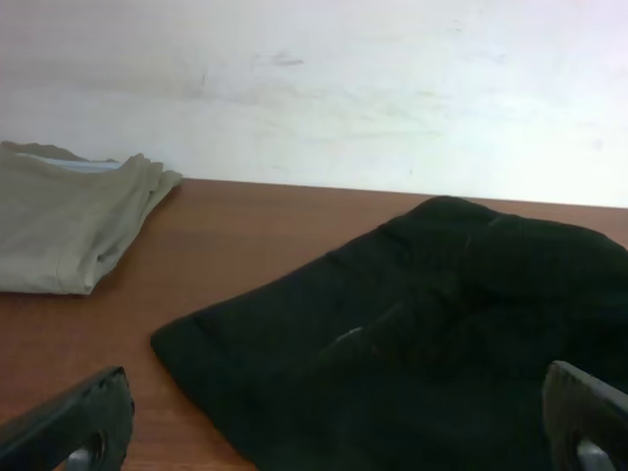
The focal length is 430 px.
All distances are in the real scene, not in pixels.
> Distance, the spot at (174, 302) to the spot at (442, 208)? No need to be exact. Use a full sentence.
Going straight from the spot at (174, 302) to the spot at (442, 208) covers 349 mm.
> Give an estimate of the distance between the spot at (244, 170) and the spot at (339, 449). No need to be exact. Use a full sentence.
The distance from the spot at (244, 170) to the spot at (339, 449) is 443 mm.
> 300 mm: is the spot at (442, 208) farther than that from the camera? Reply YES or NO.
YES
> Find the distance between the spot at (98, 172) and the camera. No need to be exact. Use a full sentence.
The spot at (98, 172) lies at roughly 525 mm from the camera.
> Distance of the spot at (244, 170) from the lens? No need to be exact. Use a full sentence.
Seen from the camera, the spot at (244, 170) lies at a depth of 626 mm.
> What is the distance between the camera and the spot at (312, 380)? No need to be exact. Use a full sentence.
The estimated depth of the spot at (312, 380) from the camera is 312 mm.
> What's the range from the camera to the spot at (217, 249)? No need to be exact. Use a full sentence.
From the viewpoint of this photo, the spot at (217, 249) is 459 mm away.
